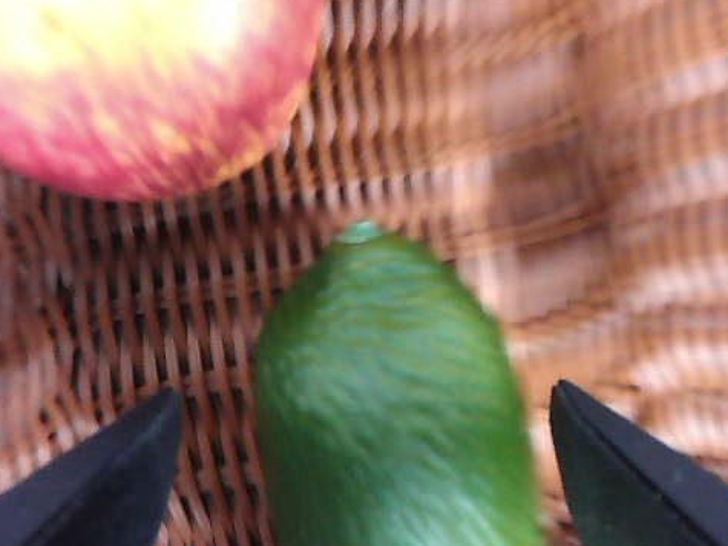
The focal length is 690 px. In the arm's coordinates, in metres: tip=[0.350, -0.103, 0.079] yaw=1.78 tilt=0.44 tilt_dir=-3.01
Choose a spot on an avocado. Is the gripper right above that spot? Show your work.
Avocado: pixel (396, 428)
Going straight down, the gripper lands at: (374, 404)
Gap right in the image ≈ 0.003 m
Gap up in the image ≈ -0.003 m
Image right, in the arm's axes = (cos(yaw), sin(yaw)) = (cos(1.78), sin(1.78)) = (-0.208, 0.978)
Image up, in the arm's axes = (-sin(yaw), cos(yaw)) = (-0.978, -0.208)
Move = gap right × image right + gap up × image up = 0.003 × (-0.208, 0.978) + (-0.003) × (-0.978, -0.208) = (0.002, 0.004) m
Goal = tip + move = (0.350, -0.103) + (0.002, 0.004) = (0.352, -0.099) m
Length of the move = √(0.002² + 0.004²) = 0.004 m
Lined up (within 0.02 m)? 0.004 < 0.02, so yes
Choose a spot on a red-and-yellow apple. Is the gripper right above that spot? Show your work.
Red-and-yellow apple: pixel (83, 22)
Going straight down, the gripper lands at: (374, 404)
Gap right in the image ≈ -0.044 m
Gap up in the image ≈ 0.059 m
Image right, in the arm's axes = (cos(yaw), sin(yaw)) = (cos(1.78), sin(1.78)) = (-0.208, 0.978)
Image up, in the arm's axes = (-sin(yaw), cos(yaw)) = (-0.978, -0.208)
Move = gap right × image right + gap up × image up = -0.044 × (-0.208, 0.978) + 0.059 × (-0.978, -0.208) = (-0.049, -0.055) m
Goal = tip + move = (0.350, -0.103) + (-0.049, -0.055) = (0.301, -0.158) m
Length of the move = √((-0.049)² + (-0.055)²) = 0.074 m
Lined up (within 0.02 m)? 0.074 ≥ 0.02, so no
